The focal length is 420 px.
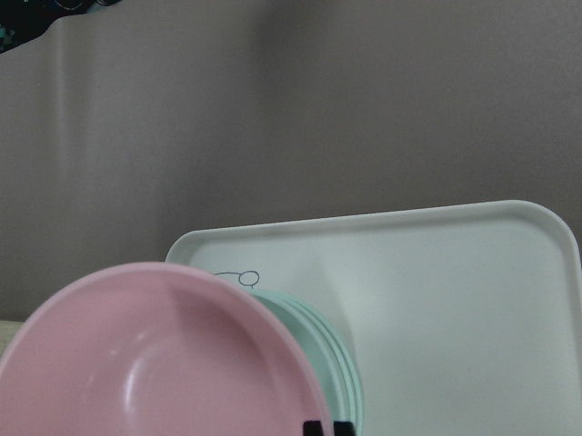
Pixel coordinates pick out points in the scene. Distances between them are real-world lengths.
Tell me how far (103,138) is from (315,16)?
0.255 metres

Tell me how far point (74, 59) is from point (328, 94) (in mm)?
337

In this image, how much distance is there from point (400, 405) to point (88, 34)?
0.507 m

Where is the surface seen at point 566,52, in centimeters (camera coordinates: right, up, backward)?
(18.0, 10.8, -27.4)

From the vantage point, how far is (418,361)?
279mm

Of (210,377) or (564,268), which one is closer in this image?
(210,377)

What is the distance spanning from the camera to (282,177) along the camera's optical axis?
35.0 cm

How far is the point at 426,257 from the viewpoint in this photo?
0.288 m

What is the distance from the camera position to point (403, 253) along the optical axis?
0.295 meters

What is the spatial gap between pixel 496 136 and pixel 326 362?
188 millimetres

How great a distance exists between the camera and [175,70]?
0.423 m

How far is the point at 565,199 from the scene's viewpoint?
0.856ft

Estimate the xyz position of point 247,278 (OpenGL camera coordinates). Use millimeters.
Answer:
(-36, -51, -344)

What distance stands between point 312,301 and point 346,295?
0.027 m

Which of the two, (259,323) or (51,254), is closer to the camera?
(259,323)

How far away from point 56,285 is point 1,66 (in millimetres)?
331

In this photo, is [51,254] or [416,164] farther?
[51,254]

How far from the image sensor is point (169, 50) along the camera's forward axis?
0.431 meters

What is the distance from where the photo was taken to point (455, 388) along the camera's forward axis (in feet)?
0.876

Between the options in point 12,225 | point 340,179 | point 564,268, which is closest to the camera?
point 564,268

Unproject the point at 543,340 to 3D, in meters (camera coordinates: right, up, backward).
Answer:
(0.151, -0.074, -0.252)

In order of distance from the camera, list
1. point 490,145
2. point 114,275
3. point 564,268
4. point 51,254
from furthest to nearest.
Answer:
point 51,254 > point 490,145 > point 564,268 > point 114,275

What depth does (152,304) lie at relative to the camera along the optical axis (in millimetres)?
193
